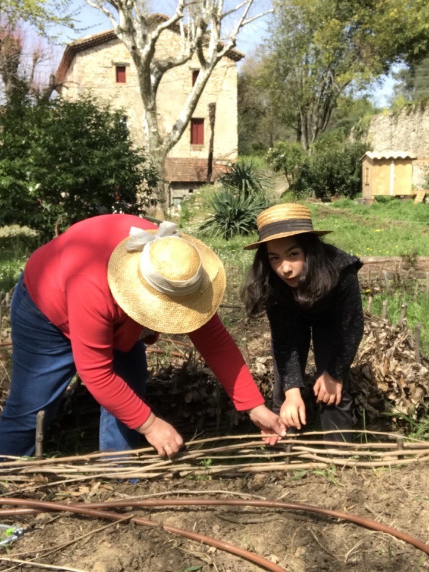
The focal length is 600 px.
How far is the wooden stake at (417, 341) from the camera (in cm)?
315.0
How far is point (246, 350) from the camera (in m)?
3.691
